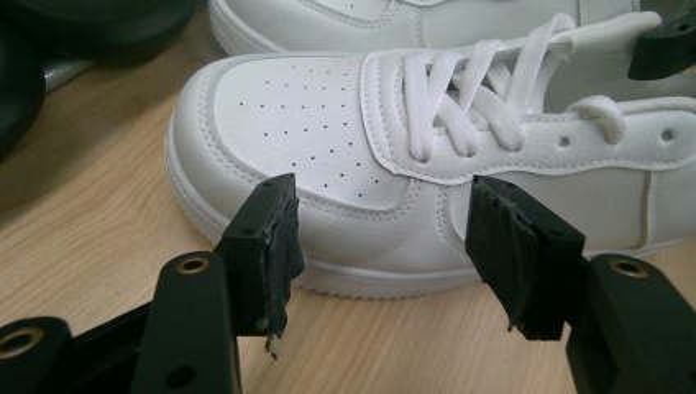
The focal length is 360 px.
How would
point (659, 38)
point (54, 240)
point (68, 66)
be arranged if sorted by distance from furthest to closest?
point (68, 66) > point (54, 240) > point (659, 38)

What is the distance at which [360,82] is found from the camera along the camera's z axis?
0.442ft

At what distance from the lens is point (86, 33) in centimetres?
15.2

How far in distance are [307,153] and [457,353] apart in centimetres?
11.7

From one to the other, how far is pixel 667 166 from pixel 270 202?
0.135 m

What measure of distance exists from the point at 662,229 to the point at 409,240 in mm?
107

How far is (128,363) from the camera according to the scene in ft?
0.202

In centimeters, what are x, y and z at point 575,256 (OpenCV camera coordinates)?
(4.2, 1.1, 6.6)

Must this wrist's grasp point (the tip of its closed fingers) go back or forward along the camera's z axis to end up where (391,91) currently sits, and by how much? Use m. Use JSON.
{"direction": "forward", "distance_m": 0.020}

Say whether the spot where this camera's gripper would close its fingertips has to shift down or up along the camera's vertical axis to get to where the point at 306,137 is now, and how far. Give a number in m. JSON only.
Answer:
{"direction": "up", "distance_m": 0.023}

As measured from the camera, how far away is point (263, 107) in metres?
0.129

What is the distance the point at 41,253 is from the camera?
142 millimetres

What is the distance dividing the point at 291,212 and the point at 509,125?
0.266 feet

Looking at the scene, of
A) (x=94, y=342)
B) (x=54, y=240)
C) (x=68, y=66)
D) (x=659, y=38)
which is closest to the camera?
(x=94, y=342)

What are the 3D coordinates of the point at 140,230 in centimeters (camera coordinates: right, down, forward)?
(-9.1, 1.5, 15.5)

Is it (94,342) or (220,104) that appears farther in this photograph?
(220,104)

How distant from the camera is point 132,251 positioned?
0.494 feet

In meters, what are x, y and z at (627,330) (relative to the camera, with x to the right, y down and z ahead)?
(0.041, 0.019, 0.051)

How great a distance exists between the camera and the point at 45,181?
155 millimetres

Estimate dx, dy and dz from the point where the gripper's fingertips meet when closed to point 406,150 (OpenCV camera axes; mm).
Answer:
(11, -18, 14)

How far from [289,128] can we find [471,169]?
0.067 metres

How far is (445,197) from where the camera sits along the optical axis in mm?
129

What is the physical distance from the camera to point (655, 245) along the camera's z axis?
0.154 meters

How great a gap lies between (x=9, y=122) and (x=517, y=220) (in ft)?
0.569

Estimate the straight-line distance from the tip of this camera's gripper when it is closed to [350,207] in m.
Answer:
0.017

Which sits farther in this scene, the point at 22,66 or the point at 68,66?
the point at 68,66

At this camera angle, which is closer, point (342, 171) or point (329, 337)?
point (342, 171)
